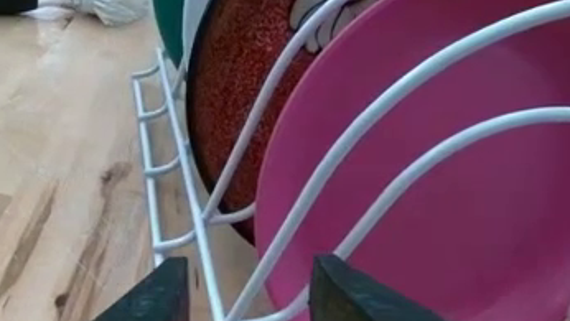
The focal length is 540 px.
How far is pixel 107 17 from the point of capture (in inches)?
21.08

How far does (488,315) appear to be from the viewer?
0.276 m

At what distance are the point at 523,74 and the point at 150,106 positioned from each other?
28.0cm

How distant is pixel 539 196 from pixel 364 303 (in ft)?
0.670

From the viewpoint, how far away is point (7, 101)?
0.376 m

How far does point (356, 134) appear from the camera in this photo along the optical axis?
19.2cm

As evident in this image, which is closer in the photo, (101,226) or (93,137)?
(101,226)

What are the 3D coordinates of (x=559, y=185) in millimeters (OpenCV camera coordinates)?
(119, 12, 258)

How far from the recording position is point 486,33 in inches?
7.37

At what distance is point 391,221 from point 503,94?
68 mm

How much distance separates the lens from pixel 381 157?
229 mm

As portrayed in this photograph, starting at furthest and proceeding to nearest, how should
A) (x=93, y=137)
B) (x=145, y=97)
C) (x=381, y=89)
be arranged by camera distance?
(x=145, y=97), (x=93, y=137), (x=381, y=89)

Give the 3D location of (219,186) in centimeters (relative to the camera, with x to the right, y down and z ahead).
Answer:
(-3.2, 1.3, 25.4)

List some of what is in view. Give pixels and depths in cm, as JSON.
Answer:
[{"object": "pink plate", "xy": [458, 183], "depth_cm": 24.9}]

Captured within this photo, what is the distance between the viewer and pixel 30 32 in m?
0.477

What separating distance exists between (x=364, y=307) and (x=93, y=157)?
306mm

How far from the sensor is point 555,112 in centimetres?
21.8

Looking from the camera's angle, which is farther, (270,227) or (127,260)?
(127,260)
